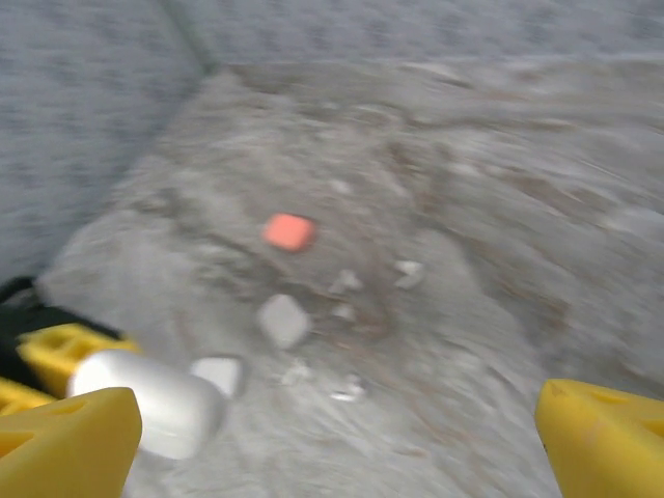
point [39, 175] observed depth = 26.8in
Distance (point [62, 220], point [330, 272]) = 21.9in
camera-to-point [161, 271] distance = 22.0in
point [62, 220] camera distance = 28.5in
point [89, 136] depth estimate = 28.8in
